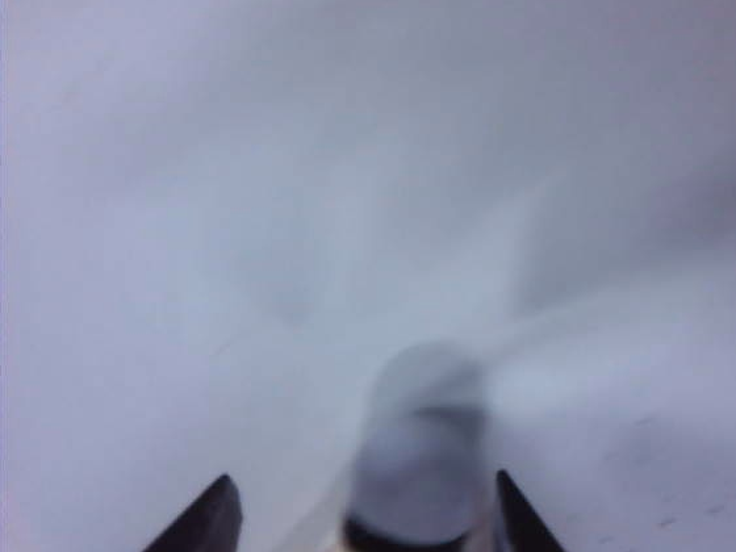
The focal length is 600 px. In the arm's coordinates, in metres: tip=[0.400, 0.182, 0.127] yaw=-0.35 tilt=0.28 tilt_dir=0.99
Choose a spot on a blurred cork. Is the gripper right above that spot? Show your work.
Blurred cork: pixel (417, 461)
Going straight down, the gripper lands at: (378, 362)
Error right in the image: about 0.009 m
Error up in the image: about -0.027 m
Image right, in the arm's axes = (cos(yaw), sin(yaw)) = (cos(-0.35), sin(-0.35)) = (0.939, -0.343)
Image up, in the arm's axes = (-sin(yaw), cos(yaw)) = (0.343, 0.939)
Move = error right * image right + error up * image up = 0.009 * (0.939, -0.343) + (-0.027) * (0.343, 0.939) = (-0.001, -0.028) m
Target = tip + move = (0.400, 0.182) + (-0.001, -0.028) = (0.399, 0.154) m
Length of the move = sqrt((-0.001)^2 + (-0.028)^2) = 0.028 m
Lined up (within 0.02 m)? 0.028 >= 0.02, so no
